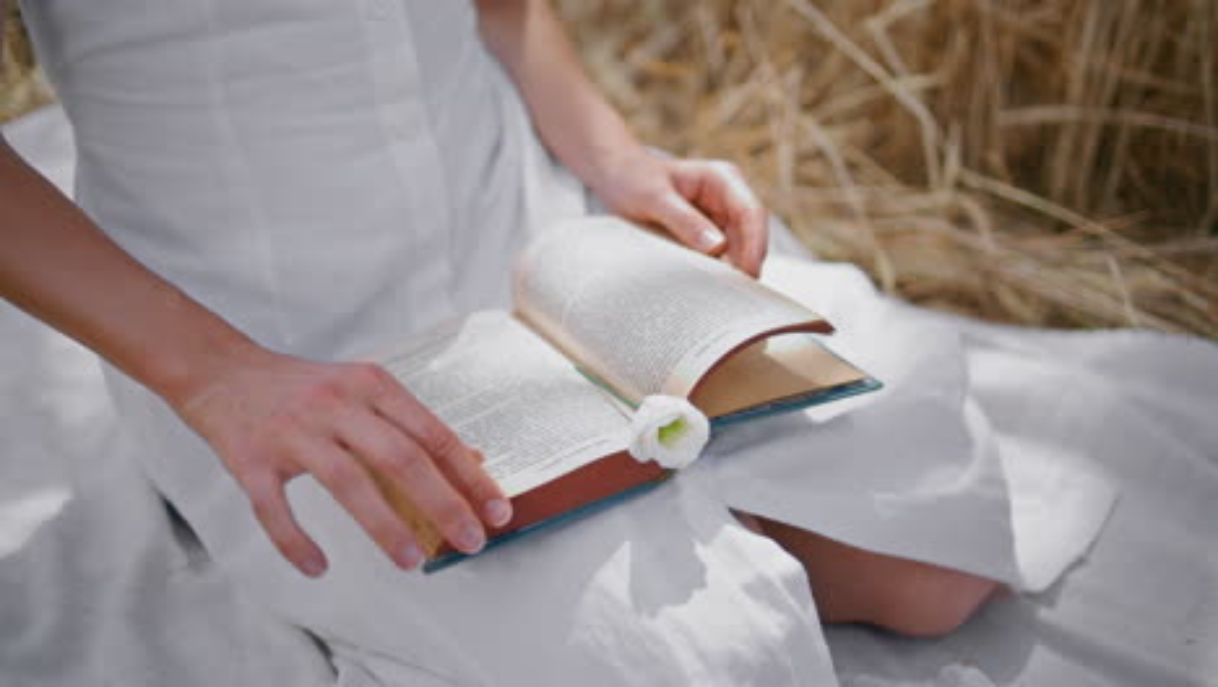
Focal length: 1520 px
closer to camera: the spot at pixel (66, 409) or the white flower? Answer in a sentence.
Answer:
The white flower is closer.
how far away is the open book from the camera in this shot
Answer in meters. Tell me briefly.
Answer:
0.838 m or so.
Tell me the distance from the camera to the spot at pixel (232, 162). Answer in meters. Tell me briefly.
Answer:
0.864 m.
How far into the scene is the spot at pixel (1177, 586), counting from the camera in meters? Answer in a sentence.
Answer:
The camera is 0.952 m from the spot at pixel (1177, 586).
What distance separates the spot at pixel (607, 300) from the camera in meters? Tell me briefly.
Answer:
Roughly 0.862 m from the viewpoint.
